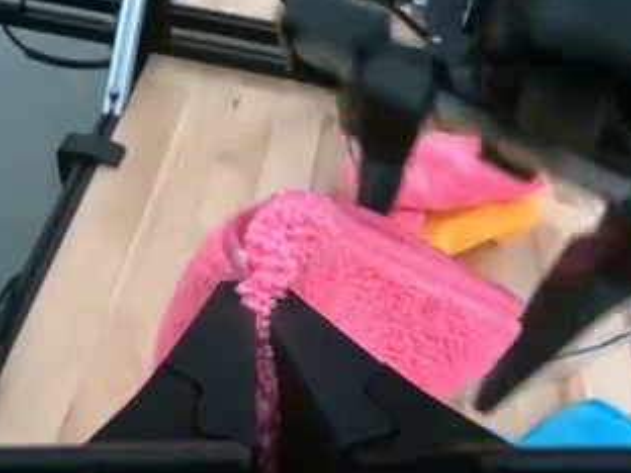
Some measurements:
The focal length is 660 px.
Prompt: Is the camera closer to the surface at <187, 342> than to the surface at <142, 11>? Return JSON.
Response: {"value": true}

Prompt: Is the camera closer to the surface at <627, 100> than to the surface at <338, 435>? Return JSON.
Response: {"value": false}

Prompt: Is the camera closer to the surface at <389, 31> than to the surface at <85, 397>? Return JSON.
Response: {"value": true}

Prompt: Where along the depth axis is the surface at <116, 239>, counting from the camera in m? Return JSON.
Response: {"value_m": 0.544}

